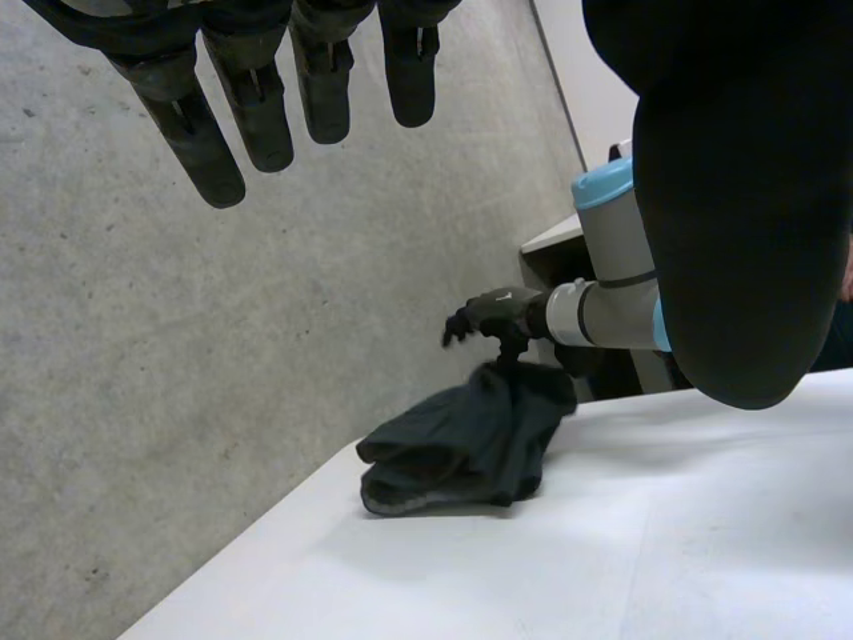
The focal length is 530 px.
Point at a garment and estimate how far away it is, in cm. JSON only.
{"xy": [465, 440], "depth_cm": 53.4}
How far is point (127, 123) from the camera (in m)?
0.718
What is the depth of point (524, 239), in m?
1.776
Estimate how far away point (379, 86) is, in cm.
125.3
